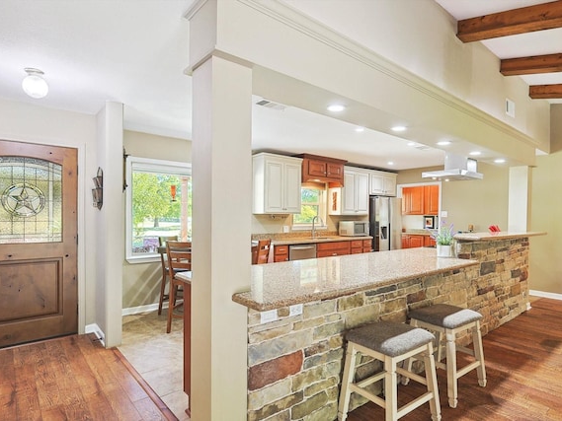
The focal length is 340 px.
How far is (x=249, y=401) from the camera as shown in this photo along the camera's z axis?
1.64m

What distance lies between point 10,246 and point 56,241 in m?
0.38

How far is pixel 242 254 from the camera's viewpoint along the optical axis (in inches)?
63.5

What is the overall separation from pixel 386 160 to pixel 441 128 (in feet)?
12.2

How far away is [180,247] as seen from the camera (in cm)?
376

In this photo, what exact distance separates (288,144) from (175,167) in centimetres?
168

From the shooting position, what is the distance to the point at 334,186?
6.63m

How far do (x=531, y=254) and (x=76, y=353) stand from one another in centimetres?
650

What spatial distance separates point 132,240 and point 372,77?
3736mm

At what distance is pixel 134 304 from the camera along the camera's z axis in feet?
14.7

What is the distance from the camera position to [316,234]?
652 centimetres

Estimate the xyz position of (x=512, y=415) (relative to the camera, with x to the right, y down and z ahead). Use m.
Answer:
(1.49, 1.32, 2.17)

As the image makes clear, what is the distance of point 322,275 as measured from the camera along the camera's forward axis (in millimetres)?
2058

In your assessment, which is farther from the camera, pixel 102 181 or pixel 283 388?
pixel 102 181

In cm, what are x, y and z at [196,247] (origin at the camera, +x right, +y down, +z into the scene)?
(-41, 18, 164)

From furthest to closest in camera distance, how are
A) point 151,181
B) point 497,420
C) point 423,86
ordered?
point 151,181 → point 423,86 → point 497,420

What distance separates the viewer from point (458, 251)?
3.32 m

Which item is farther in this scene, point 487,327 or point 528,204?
point 528,204

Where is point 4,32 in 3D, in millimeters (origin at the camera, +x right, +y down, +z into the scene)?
(-1668, -1079, 2022)

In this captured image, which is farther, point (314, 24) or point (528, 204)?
point (528, 204)

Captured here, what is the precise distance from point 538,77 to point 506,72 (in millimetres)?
949

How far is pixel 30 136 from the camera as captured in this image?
3374mm

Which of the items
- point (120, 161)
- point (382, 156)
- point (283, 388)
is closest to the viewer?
point (283, 388)
